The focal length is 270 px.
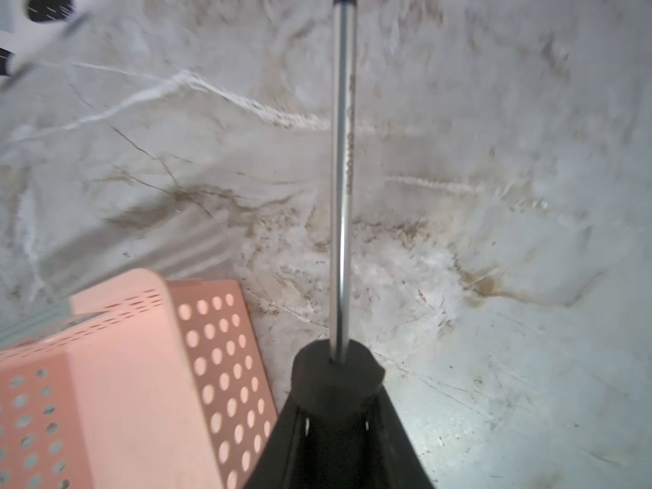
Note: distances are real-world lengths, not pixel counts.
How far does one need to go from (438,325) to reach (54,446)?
0.33m

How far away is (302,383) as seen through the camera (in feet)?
0.24

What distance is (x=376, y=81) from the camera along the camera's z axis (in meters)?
0.21

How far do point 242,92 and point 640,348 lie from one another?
0.33 metres

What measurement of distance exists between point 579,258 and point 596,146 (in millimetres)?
70

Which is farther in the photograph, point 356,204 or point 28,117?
point 28,117

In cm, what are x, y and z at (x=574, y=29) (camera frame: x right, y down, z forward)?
(16.8, -13.6, 17.5)

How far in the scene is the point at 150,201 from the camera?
0.26 m

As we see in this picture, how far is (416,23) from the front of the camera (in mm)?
200

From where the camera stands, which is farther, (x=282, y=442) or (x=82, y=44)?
(x=82, y=44)

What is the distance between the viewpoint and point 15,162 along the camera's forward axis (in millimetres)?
297

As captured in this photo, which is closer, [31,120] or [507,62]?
[507,62]

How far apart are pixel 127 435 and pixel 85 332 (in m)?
0.10

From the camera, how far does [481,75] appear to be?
189 mm

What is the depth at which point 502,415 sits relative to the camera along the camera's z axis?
18.1 cm

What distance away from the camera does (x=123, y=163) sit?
0.865ft

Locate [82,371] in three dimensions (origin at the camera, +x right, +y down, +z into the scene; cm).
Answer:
(-22.4, 11.0, 26.4)

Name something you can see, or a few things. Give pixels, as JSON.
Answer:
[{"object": "screwdriver", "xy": [342, 190]}]
